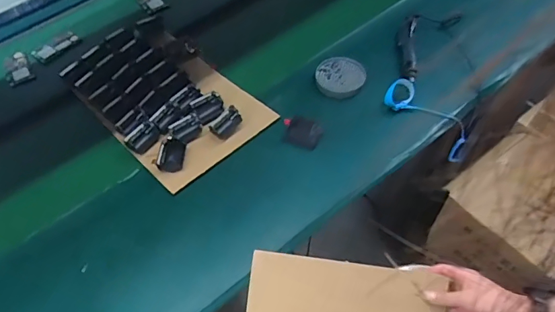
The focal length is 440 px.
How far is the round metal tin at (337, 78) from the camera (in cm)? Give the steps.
Opposite edges: (313, 77), (367, 77)
Real size ≈ 12.6 cm
Apparent size = 367 - 313 = 54 px
Distance = focal length · real size / apparent size = 440 · 12.6 / 54 = 102.7 cm
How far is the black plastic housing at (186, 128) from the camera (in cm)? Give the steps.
Opposite edges: (167, 136), (197, 117)
Real size ≈ 7.8 cm
Apparent size = √((197 - 167)² + (136 - 117)²) = 36 px
Distance = focal length · real size / apparent size = 440 · 7.8 / 36 = 95.3 cm
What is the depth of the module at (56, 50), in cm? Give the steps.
Opposite edges: (34, 60), (78, 35)
Real size ≈ 13.7 cm
Apparent size = √((78 - 34)² + (60 - 35)²) = 51 px
Distance = focal length · real size / apparent size = 440 · 13.7 / 51 = 118.2 cm
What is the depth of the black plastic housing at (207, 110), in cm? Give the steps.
Opposite edges: (195, 116), (220, 96)
Real size ≈ 7.4 cm
Apparent size = √((220 - 195)² + (116 - 96)²) = 32 px
Distance = focal length · real size / apparent size = 440 · 7.4 / 32 = 101.8 cm
